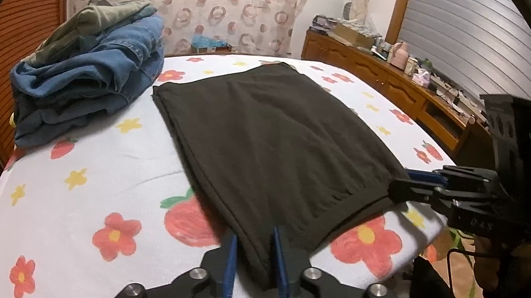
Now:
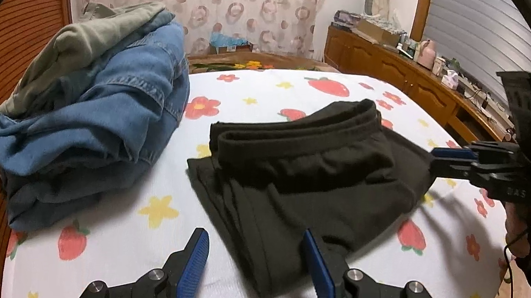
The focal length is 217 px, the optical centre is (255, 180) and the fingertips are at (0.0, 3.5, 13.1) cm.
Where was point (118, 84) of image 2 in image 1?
[115, 44]
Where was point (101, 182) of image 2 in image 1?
[93, 106]
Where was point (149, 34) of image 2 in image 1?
[137, 21]
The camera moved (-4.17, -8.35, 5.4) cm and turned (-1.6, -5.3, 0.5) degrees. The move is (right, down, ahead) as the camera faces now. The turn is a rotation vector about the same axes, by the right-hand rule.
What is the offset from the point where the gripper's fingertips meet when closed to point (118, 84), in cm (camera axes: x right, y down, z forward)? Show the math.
Match in image 1: (115, 44)
Lens distortion: too large to triangulate
Depth by eye: about 11.4 cm
Right of the camera: about -9.3 cm
Down from the camera: about -6.5 cm
From the fingertips = (right, down, depth) - fingertips = (-9.3, -6.5, 11.4) - (0.0, 3.5, 13.1) = (-9.3, -10.0, -1.7) cm
Between the fingers? no
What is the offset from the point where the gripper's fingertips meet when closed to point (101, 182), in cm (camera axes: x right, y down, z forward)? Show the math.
Match in image 1: (93, 106)
Lens distortion: too large to triangulate
Depth by eye: about 12.9 cm
Right of the camera: about -11.2 cm
Down from the camera: about 0.1 cm
From the fingertips = (right, down, depth) - fingertips = (-11.2, 0.1, 12.9) - (0.0, 3.5, 13.1) = (-11.2, -3.4, -0.2) cm
Between the fingers? no
